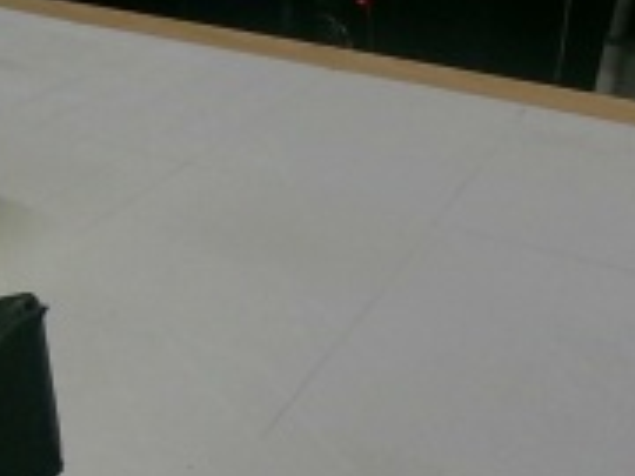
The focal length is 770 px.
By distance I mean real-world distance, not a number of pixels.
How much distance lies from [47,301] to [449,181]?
0.174 meters

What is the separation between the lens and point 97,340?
0.796ft

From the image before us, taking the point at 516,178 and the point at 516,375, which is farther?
the point at 516,178

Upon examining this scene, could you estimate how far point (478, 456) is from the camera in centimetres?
19.9

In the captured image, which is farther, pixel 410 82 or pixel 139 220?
pixel 410 82

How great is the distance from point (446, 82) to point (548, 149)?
123 millimetres

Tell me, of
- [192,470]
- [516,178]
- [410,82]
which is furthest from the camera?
[410,82]

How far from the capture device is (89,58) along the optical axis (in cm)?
48.5

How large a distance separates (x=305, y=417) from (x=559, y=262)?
12.5 centimetres

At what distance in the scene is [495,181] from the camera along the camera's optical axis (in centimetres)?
34.0

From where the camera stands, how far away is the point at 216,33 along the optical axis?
0.557 meters

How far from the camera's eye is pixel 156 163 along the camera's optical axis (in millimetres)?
355

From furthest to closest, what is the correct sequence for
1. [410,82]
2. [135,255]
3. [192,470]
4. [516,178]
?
1. [410,82]
2. [516,178]
3. [135,255]
4. [192,470]

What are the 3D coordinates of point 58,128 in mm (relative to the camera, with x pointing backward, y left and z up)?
(-388, 126, 53)

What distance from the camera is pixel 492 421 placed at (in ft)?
0.692

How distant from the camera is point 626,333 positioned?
24.7 centimetres

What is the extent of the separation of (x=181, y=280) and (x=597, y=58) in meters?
1.473

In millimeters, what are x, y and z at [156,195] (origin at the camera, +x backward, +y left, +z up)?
(-328, 66, 17)

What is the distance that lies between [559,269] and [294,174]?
12.6 cm

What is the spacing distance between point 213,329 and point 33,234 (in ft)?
0.316

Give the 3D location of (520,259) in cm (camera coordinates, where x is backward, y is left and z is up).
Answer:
(-28.5, -7.7, -0.8)

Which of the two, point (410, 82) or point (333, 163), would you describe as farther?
point (410, 82)

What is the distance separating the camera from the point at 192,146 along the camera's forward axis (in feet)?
1.214
